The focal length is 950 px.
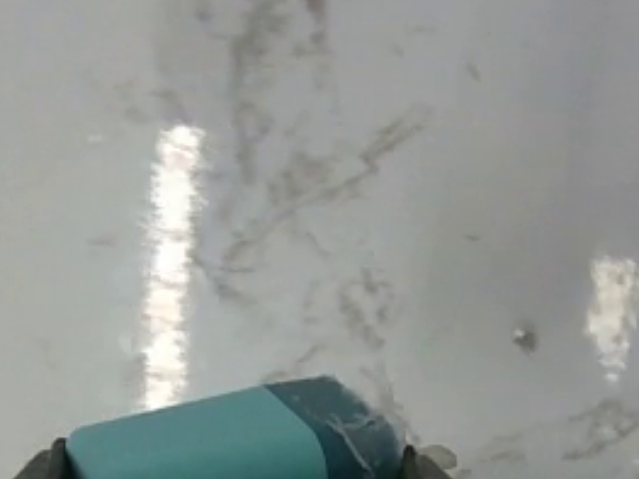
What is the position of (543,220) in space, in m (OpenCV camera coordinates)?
(0.050, -0.004, 0.219)

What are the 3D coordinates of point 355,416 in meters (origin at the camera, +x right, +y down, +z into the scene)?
(0.005, 0.026, 0.135)

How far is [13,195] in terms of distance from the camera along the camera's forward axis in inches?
9.64

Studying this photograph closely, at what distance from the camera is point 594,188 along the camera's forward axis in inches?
8.51

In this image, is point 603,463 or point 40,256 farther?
point 40,256

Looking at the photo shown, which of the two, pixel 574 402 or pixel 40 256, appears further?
pixel 40 256

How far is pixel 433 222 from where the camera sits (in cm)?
22.4

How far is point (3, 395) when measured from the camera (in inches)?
10.01

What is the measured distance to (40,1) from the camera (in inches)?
9.29

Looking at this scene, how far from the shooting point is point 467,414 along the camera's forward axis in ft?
0.752

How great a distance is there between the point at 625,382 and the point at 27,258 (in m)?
0.152

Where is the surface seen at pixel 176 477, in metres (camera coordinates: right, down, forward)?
(-0.019, 0.032, 0.123)

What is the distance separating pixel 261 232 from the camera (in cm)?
23.3

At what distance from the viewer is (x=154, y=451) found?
5.00 inches

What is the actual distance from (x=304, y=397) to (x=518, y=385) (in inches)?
3.85

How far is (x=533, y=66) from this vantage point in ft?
0.707

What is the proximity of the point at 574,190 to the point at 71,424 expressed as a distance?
5.58 inches

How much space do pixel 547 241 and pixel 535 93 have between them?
3.3 centimetres

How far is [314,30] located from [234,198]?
43 millimetres

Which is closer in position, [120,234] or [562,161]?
[562,161]

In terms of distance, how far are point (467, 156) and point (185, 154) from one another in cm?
6.7
